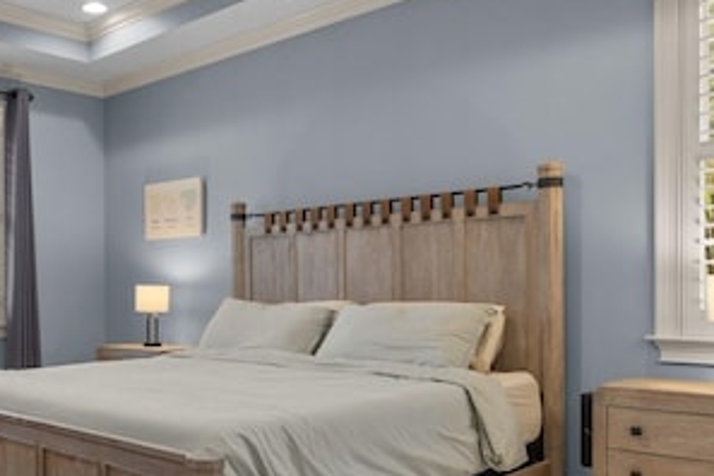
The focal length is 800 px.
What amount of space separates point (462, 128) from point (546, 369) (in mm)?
1278

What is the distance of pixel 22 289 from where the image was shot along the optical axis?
202 inches

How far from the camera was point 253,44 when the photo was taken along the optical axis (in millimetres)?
5109

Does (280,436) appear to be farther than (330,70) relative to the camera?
No

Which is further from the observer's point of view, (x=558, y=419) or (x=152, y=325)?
(x=152, y=325)

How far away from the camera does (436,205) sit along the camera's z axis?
4227 millimetres

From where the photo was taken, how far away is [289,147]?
4946 mm

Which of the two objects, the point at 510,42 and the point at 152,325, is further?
the point at 152,325

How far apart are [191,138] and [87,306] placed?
1544 millimetres

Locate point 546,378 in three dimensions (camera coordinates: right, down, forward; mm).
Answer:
(820, 638, 3758)

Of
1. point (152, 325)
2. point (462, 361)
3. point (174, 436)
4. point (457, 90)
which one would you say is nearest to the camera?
point (174, 436)

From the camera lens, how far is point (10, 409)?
2704 millimetres

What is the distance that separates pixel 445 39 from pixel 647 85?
1.03 m

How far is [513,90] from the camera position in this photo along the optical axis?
4106mm

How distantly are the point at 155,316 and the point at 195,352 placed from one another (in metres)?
1.30

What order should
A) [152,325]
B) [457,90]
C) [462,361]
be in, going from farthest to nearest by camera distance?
[152,325] > [457,90] > [462,361]

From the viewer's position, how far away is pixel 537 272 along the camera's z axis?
385cm

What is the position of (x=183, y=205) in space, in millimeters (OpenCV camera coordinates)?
(-1199, -225, 5427)

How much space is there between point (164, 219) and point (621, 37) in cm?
309

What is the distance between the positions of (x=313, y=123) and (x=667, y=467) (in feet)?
8.82

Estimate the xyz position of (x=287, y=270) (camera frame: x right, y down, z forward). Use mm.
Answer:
(-428, 197, 4779)

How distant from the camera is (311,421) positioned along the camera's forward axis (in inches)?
96.3

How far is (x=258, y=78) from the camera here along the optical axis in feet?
16.8
